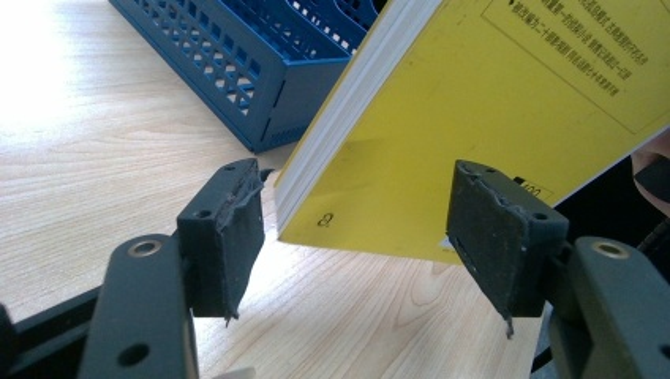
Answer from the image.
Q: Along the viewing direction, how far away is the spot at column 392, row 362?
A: roughly 22.0 cm
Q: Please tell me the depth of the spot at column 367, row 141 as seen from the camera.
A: roughly 13.4 cm
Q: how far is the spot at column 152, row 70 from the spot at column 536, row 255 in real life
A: roughly 34.8 cm
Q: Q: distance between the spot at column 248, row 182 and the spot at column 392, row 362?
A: roughly 18.0 cm
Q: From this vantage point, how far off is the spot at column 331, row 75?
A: roughly 29.4 cm
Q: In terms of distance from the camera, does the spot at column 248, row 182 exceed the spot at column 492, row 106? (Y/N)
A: N
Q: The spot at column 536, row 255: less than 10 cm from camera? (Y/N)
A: Y
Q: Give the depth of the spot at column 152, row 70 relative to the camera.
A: roughly 31.9 cm
